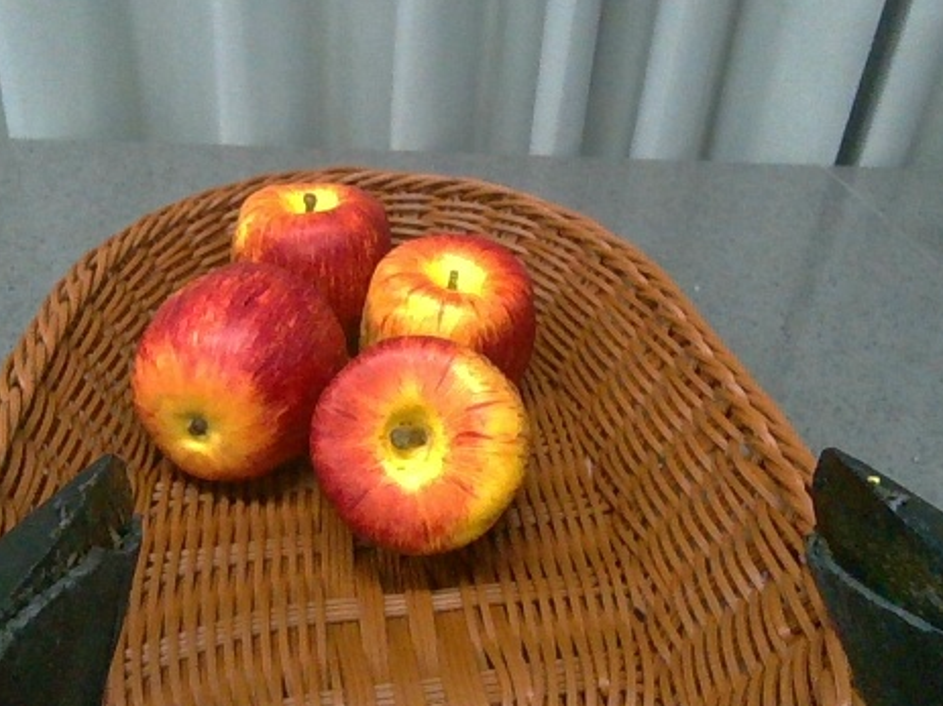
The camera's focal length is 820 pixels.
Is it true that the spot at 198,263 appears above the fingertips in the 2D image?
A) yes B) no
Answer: A) yes
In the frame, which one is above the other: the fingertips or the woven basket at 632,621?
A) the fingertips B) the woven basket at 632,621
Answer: A) the fingertips
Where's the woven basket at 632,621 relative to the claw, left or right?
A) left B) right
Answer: B) right
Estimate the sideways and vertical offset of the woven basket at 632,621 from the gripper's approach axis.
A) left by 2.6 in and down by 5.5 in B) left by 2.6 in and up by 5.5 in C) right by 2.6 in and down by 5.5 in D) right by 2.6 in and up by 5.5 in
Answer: C) right by 2.6 in and down by 5.5 in
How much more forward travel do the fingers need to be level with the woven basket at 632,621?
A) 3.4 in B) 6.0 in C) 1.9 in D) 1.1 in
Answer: A) 3.4 in
